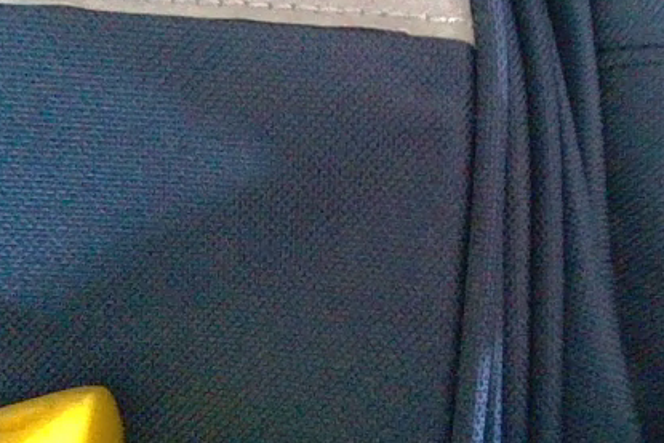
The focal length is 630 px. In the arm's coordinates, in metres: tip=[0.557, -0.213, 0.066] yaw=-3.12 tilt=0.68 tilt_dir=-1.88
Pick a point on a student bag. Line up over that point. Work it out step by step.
Student bag: at (296, 219)
Spot straight below the gripper: (419, 420)
Gap right in the image ≈ -0.018 m
Gap up in the image ≈ 0.030 m
Image right, in the arm's axes = (cos(yaw), sin(yaw)) = (cos(-3.12), sin(-3.12)) = (-1.000, -0.022)
Image up, in the arm's axes = (-sin(yaw), cos(yaw)) = (0.022, -1.000)
Move = gap right · image right + gap up · image up = -0.018 · (-1.000, -0.022) + 0.030 · (0.022, -1.000) = (0.019, -0.030) m
New position = tip + move = (0.557, -0.213) + (0.019, -0.030) = (0.576, -0.243) m
Distance to move = √(0.019² + (-0.030)²) = 0.036 m
Lined up before the move (within 0.02 m)? 0.036 ≥ 0.02, so no
